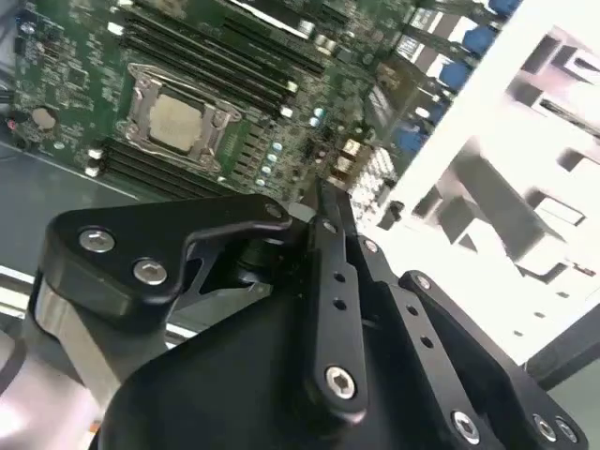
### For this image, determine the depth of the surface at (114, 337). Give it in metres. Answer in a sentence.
From the lens, the surface at (114, 337) is about 0.069 m away.

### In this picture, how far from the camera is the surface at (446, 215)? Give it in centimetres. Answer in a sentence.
Looking through the camera, the surface at (446, 215) is about 38.9 cm away.

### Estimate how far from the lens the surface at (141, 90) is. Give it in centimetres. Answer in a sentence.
Seen from the camera, the surface at (141, 90) lies at a depth of 32.2 cm.

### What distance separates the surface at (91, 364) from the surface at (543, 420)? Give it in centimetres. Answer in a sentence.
Taking depth into account, the surface at (91, 364) and the surface at (543, 420) are 9.5 cm apart.

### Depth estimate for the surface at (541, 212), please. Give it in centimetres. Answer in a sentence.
The surface at (541, 212) sits 37.4 cm from the camera.

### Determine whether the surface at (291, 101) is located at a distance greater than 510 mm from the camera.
No.

